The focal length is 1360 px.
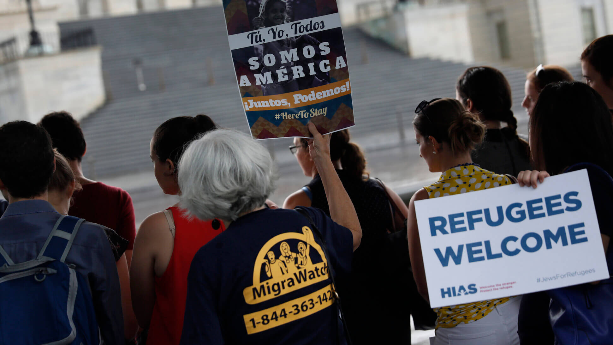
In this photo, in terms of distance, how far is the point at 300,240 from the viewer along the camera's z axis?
4119 millimetres

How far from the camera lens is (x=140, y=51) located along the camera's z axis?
2014 inches

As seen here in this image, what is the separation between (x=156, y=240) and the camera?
15.7 feet

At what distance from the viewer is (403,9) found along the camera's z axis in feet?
179

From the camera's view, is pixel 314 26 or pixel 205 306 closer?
pixel 205 306

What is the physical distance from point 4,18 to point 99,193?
48.7 metres

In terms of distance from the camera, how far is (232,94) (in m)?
43.0

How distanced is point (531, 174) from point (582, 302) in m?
0.48

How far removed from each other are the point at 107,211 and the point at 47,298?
2.78 m

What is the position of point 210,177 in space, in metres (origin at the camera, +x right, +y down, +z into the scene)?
(-0.28, 0.01, 4.00)

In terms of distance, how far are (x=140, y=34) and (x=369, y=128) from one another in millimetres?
17308

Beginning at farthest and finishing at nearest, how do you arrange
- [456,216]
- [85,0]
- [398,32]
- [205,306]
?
[85,0] > [398,32] > [456,216] > [205,306]

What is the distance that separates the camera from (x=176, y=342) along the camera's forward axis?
4.87 meters

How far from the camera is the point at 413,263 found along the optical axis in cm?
549

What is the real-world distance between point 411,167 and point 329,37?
23250mm

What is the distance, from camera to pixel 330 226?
441cm

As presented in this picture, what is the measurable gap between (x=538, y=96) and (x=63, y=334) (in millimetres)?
2028

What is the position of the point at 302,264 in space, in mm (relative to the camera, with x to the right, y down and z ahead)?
(-11, 279, 4108)

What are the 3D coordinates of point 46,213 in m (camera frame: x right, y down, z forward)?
(-0.88, 0.14, 4.61)

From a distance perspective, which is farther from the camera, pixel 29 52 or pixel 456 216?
pixel 29 52

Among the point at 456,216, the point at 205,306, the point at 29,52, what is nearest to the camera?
the point at 205,306

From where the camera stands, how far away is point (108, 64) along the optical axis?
4878 centimetres

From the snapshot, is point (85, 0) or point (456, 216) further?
point (85, 0)
